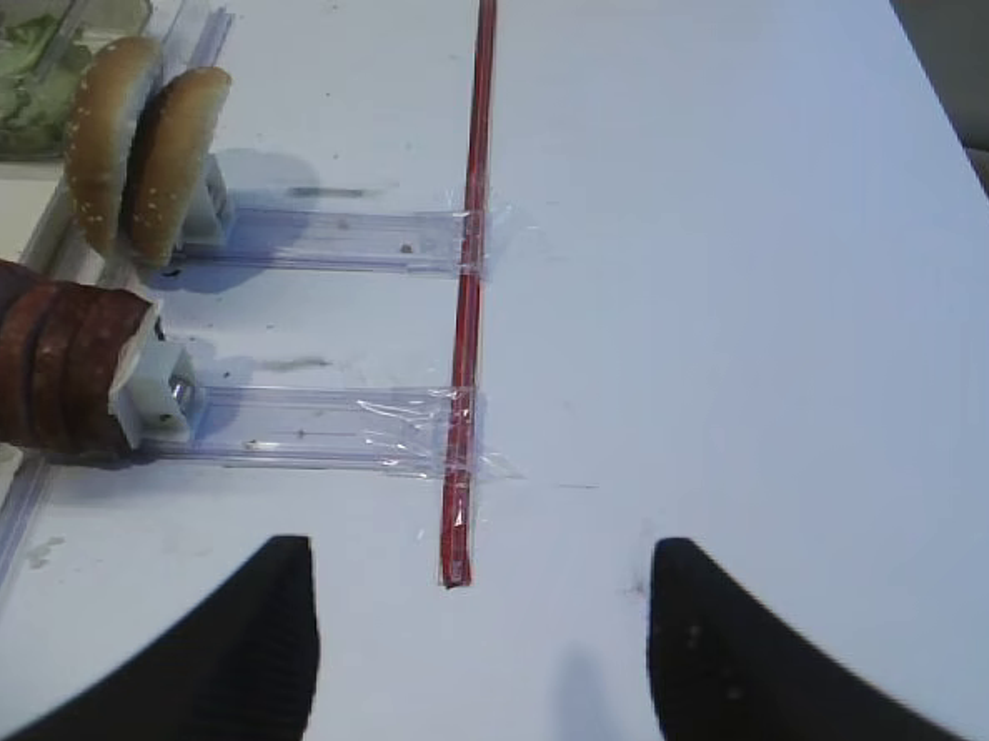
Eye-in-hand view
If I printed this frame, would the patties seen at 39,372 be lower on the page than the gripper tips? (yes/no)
No.
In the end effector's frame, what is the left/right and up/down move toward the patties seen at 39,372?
Left by 153 millimeters; down by 29 millimeters.
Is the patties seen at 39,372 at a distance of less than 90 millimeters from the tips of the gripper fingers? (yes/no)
No.
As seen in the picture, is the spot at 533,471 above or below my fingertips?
Above.
